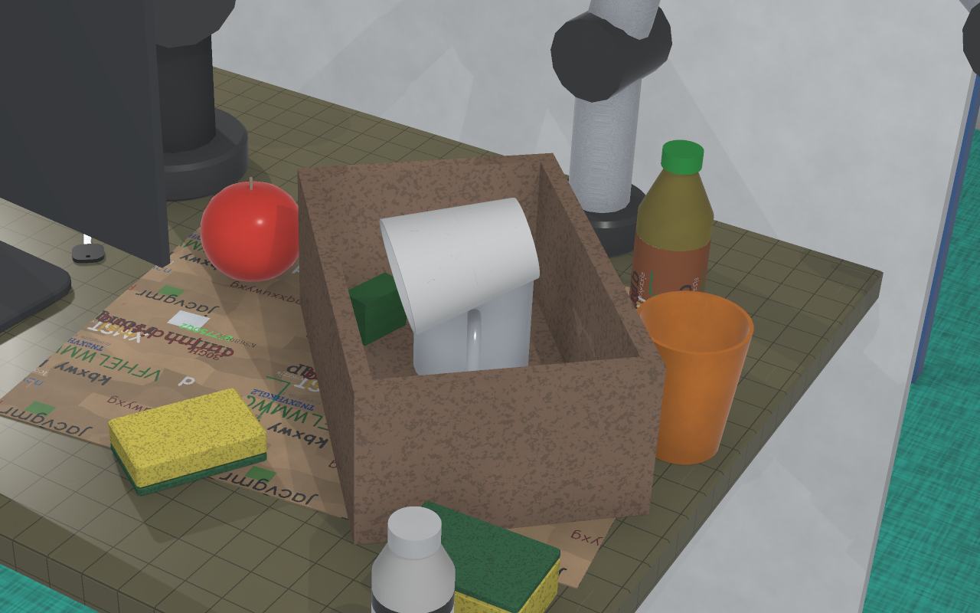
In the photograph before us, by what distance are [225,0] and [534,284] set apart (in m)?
0.353

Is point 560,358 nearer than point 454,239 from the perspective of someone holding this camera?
No

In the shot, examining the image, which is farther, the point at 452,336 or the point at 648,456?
the point at 452,336

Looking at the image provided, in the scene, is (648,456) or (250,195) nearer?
(648,456)

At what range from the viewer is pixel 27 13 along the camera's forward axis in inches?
43.67

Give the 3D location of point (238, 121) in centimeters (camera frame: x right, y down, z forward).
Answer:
(-22.9, -16.8, 154.0)

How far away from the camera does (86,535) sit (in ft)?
3.602

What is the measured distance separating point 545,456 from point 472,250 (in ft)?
0.488

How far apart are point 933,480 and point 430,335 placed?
138.4 cm

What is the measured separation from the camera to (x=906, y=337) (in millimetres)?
1597

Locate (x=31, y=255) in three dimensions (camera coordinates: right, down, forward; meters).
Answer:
(-0.372, -0.041, 1.373)

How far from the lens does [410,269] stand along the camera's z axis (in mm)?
1124

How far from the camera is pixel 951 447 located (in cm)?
248.5

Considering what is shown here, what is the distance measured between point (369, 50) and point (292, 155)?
0.256m

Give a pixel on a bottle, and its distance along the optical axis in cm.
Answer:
(413, 566), 94.1 cm

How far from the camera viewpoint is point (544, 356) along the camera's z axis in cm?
129.0

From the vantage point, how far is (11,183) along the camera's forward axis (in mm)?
1200

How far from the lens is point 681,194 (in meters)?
1.224
